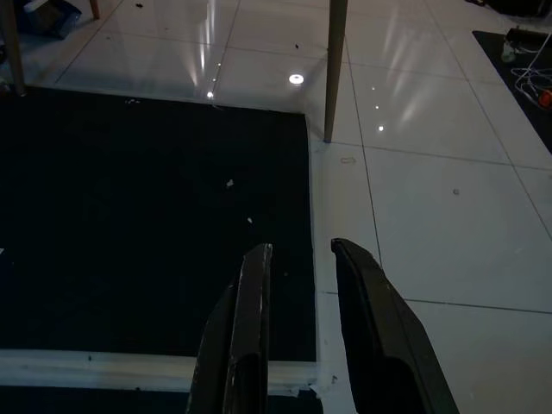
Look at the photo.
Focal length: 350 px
**More than 1.7 m between the camera and the surface at <325, 325>? Yes or no?**
No

**More than 2.7 m between the camera and the surface at <22, 99>? Yes or no?**
No

**More than 2.3 m between the camera and the white scraps @ <230, 183>? Yes or no?**
No

